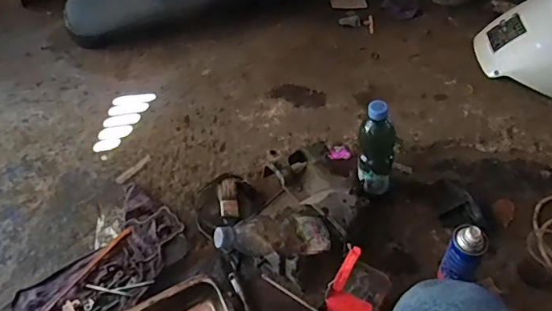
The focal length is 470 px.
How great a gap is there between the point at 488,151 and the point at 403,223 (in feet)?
0.902

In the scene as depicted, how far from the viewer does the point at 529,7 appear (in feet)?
3.498

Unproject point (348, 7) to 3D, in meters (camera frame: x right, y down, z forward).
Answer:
(0.218, -0.443, 1.360)

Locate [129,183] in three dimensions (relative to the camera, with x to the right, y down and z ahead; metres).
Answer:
(-0.296, 0.053, 0.996)

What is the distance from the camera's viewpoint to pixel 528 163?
969 millimetres

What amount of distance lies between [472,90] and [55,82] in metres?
1.061

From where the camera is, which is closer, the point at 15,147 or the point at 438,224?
the point at 438,224

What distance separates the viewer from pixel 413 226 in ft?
2.928

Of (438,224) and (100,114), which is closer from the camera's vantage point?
(438,224)

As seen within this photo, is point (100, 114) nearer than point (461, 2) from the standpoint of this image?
Yes

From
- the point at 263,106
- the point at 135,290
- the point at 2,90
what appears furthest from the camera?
the point at 2,90

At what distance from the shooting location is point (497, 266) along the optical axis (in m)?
0.822

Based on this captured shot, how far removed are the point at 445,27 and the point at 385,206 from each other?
25.19 inches

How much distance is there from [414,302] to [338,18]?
105.4 centimetres

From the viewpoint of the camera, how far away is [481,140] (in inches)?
39.34

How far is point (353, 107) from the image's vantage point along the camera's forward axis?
3.584 feet

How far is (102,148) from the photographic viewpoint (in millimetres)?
1090

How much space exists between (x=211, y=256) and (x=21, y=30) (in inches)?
38.25

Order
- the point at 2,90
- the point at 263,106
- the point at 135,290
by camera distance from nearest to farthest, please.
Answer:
1. the point at 135,290
2. the point at 263,106
3. the point at 2,90

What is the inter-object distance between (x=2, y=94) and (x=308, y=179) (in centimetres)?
85.0

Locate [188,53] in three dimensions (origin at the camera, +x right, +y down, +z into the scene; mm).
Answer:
(-241, -288, 1319)

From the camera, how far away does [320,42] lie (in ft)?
4.071

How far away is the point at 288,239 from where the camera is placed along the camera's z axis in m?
0.808
